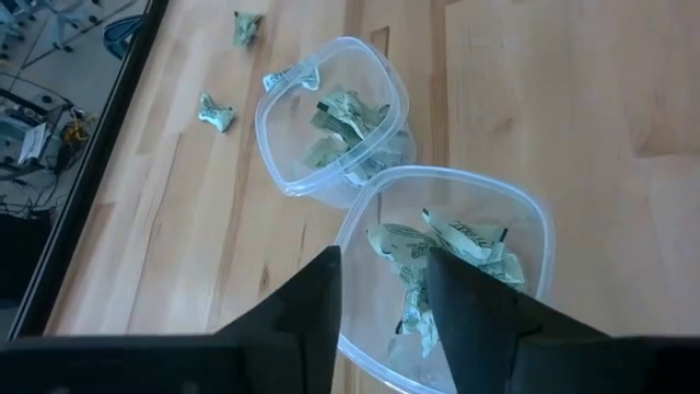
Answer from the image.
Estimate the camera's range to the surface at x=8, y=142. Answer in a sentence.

From the look of it, the surface at x=8, y=142 is 2779 mm from the camera.

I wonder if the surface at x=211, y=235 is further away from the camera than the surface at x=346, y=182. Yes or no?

Yes.

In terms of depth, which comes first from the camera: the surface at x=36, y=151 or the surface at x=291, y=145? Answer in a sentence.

Looking at the surface at x=36, y=151 and the surface at x=291, y=145, what sits nearer the lens is the surface at x=291, y=145.

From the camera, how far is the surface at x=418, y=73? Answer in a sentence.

Along the camera's viewing axis, the surface at x=418, y=73 is 246 mm out.

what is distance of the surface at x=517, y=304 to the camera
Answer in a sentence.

The surface at x=517, y=304 appears at a camera distance of 69 mm.

